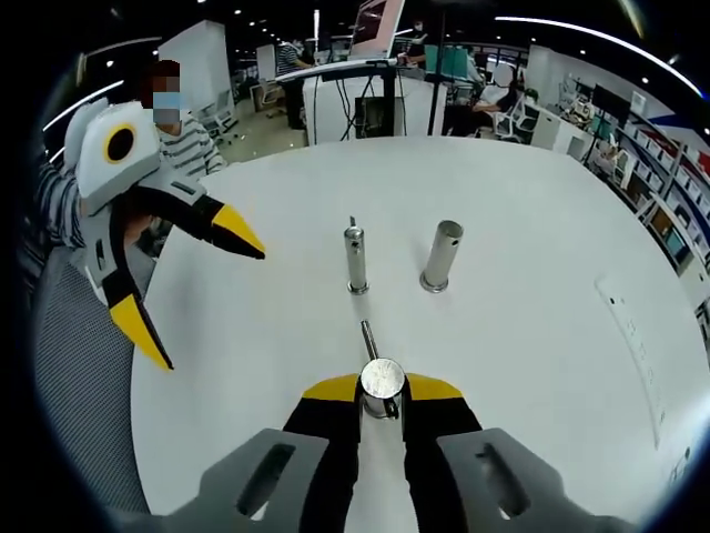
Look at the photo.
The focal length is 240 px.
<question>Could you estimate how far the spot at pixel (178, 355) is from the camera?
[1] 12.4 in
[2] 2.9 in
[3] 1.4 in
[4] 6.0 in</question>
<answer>4</answer>
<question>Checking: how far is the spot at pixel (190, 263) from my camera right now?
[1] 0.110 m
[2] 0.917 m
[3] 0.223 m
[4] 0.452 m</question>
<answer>3</answer>
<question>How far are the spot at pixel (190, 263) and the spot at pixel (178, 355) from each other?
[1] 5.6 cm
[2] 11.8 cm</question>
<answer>2</answer>
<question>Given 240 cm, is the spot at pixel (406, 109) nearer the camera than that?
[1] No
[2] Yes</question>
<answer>2</answer>
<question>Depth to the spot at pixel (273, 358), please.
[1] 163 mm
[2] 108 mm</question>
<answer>1</answer>
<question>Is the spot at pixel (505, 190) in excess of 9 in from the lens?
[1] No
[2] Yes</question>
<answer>2</answer>
